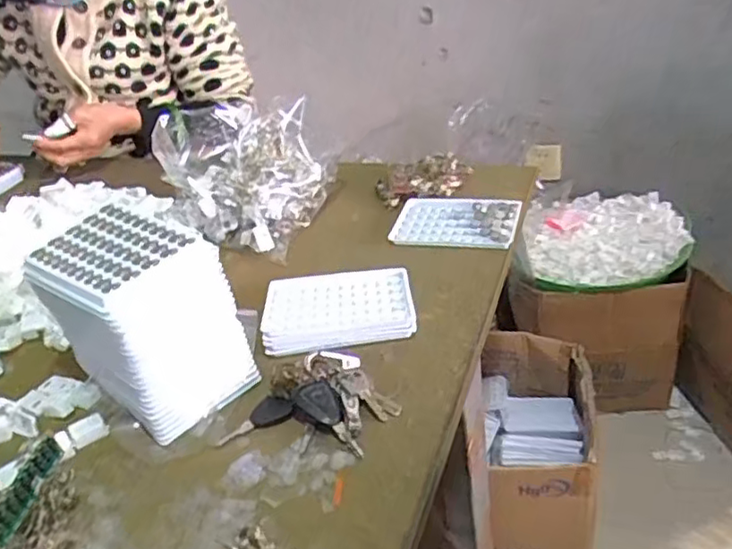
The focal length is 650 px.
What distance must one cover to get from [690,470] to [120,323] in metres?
1.159

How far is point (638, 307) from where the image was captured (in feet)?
3.878

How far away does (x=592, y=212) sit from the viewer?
4.460 ft

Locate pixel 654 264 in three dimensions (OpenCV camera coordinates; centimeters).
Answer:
(54.0, -1.9, 122.0)

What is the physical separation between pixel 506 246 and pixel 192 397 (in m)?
0.337

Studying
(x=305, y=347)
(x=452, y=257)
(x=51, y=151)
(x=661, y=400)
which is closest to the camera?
(x=305, y=347)

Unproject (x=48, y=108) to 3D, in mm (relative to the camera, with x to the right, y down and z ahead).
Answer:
(-559, -292, 1149)

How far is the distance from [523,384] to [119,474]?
0.849 metres

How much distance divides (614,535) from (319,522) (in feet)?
3.033

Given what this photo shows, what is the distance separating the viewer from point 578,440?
101.9 centimetres

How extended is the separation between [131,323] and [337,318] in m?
0.178

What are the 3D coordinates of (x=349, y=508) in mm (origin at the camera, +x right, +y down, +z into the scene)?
(-11, 149, 414)

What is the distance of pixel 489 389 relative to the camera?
118.0cm

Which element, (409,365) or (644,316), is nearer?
(409,365)

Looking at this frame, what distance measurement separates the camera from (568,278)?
1.242 m

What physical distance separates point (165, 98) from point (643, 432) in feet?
3.646

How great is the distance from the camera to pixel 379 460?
17.55 inches

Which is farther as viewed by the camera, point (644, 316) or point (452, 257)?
point (644, 316)

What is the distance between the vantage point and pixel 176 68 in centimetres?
112.6

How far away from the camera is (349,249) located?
0.698 m

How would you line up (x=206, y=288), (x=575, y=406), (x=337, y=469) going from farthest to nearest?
(x=575, y=406) → (x=206, y=288) → (x=337, y=469)

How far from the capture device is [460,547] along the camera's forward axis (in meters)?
0.848

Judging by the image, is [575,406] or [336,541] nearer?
[336,541]
